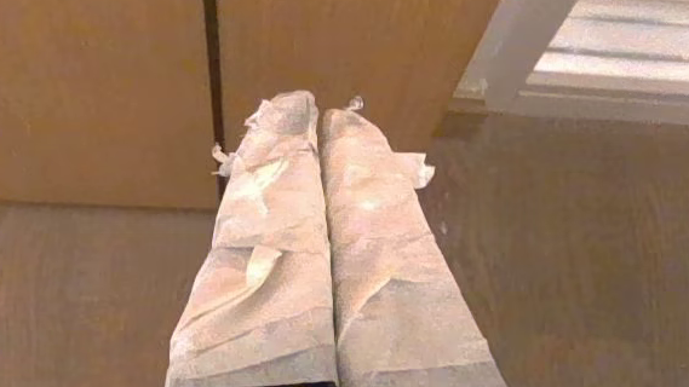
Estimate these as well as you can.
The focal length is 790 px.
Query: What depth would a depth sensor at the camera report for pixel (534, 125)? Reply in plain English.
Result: The camera's distance to pixel (534, 125) comes out to 81.0 cm.
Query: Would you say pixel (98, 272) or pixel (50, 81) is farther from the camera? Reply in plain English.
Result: Of the two, pixel (98, 272) and pixel (50, 81), the farther is pixel (98, 272).
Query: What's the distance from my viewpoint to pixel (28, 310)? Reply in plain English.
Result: In camera coordinates, pixel (28, 310) has a depth of 67.3 cm.
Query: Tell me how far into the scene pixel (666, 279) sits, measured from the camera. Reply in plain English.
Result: Pixel (666, 279) appears at a camera distance of 76.8 cm.
